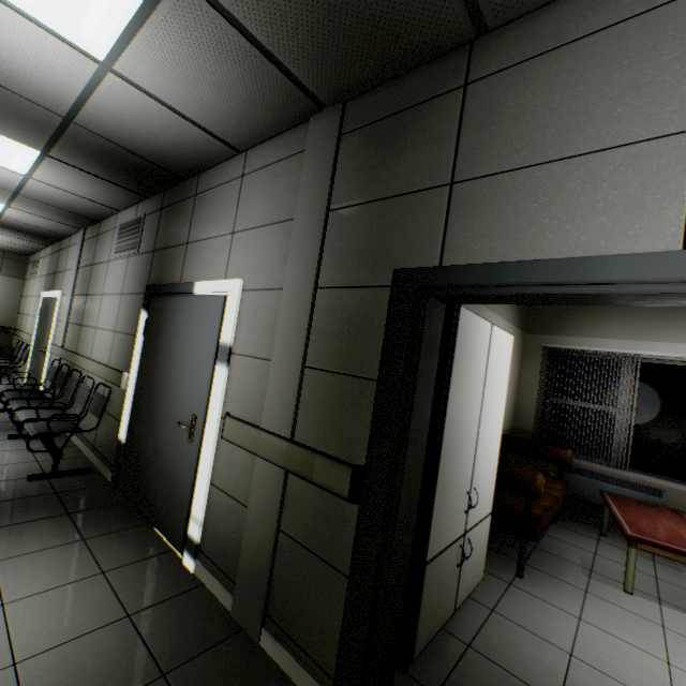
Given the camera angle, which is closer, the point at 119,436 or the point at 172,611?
the point at 172,611

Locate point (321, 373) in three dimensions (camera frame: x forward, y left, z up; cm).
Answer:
(199, 13, -18)

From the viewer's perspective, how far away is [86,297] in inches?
215

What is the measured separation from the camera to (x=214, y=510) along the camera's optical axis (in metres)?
2.48

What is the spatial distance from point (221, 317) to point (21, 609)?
2.09 metres

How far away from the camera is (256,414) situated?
7.62ft

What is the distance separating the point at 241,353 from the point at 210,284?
0.77 m

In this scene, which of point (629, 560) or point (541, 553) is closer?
point (629, 560)

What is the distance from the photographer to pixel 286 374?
2137mm

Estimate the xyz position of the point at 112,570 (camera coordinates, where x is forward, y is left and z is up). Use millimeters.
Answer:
(2402, 1618, -1595)

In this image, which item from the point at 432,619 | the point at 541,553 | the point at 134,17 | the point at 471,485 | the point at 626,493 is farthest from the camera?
the point at 626,493

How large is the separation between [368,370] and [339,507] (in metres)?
0.73

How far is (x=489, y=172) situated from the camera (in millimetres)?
1510

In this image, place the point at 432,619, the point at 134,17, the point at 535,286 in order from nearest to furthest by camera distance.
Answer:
the point at 535,286 → the point at 134,17 → the point at 432,619

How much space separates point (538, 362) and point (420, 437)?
16.3 ft

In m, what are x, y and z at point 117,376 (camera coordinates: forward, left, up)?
(3.98, 2.62, -0.39)

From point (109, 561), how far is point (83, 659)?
0.84m

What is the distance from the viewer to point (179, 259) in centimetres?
343

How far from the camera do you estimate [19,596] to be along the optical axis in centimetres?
207

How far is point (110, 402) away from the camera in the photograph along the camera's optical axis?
4.13 meters

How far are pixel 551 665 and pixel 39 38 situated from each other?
490cm

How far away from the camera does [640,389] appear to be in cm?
499

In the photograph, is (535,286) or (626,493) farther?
(626,493)
